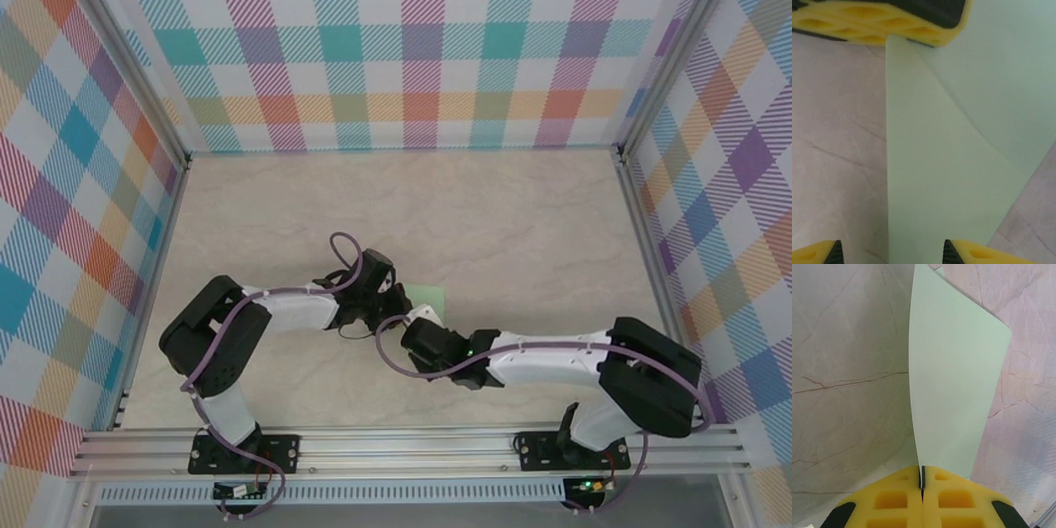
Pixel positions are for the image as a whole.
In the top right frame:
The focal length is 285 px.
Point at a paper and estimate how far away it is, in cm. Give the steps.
Pixel: (950, 198)
Endpoints: (886, 75), (1033, 172)
Apparent size = sqrt((1033 - 886)^2 + (172 - 75)^2) = 176 px
Real size: about 7.9 cm
Depth = focal length * real size / apparent size = 285 * 7.9 / 176 = 12.8 cm
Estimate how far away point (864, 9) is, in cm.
6.9
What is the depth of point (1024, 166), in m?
0.127
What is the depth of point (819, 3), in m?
0.063
